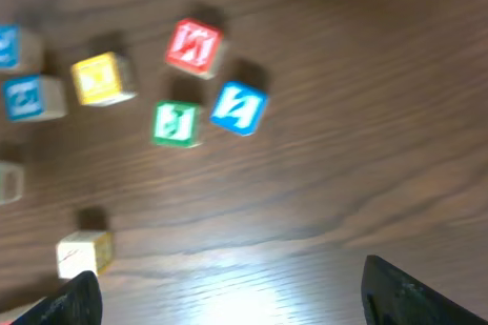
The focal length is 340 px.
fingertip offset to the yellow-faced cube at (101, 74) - Left: 88 mm; up: 30 mm; forward: 181 mm.
